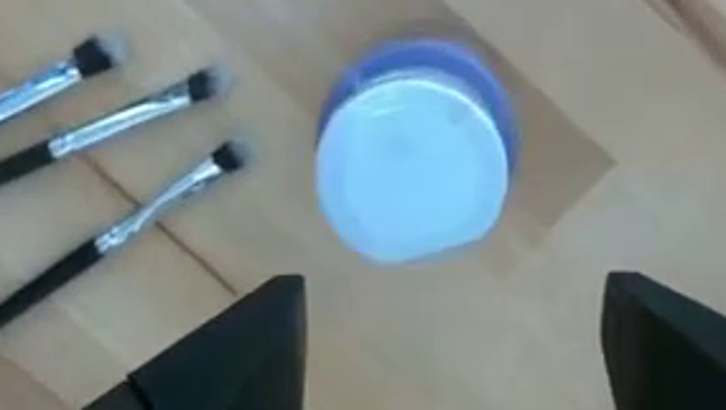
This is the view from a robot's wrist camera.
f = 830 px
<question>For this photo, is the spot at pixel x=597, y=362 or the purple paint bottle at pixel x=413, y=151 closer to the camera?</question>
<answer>purple paint bottle at pixel x=413, y=151</answer>
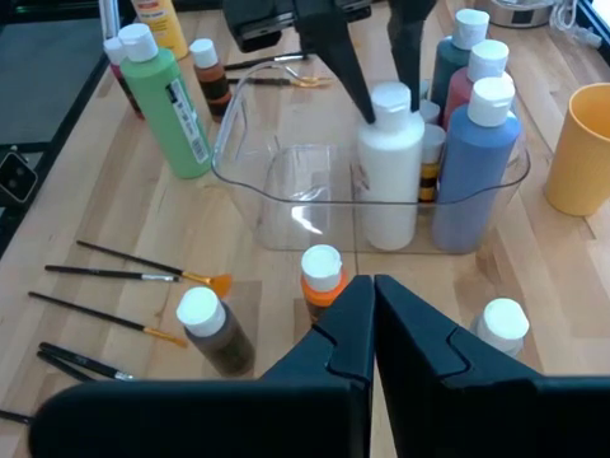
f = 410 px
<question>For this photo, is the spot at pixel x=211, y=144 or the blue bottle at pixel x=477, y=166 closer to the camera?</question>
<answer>blue bottle at pixel x=477, y=166</answer>
